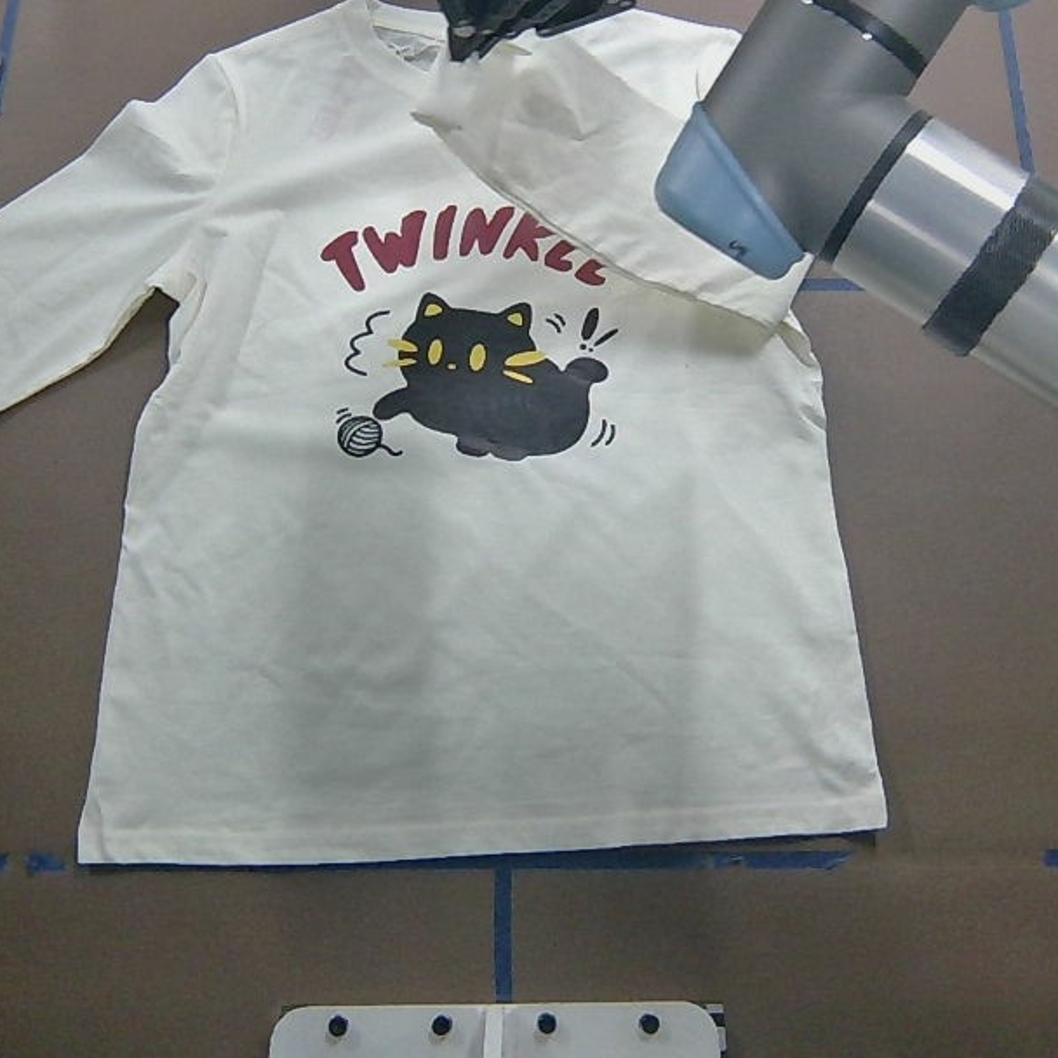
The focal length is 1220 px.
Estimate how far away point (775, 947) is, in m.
0.738
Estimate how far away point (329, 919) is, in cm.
74.2
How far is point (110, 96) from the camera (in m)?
0.946
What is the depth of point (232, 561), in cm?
82.2
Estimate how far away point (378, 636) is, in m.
0.802
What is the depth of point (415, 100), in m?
0.945
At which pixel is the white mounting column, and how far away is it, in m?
(599, 1029), 0.709 m
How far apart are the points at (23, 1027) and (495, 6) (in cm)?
64.6
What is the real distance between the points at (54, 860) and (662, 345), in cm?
52.4
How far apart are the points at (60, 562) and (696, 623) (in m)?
0.430
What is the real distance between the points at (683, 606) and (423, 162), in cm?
38.9
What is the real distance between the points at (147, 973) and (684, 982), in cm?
32.4
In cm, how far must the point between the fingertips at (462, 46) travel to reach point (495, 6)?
7.2
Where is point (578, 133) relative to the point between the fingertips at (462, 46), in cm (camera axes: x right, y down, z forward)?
7.2, 2.2, 12.0
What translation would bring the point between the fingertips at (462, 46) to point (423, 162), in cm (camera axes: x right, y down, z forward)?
-4.3, 2.0, 21.7
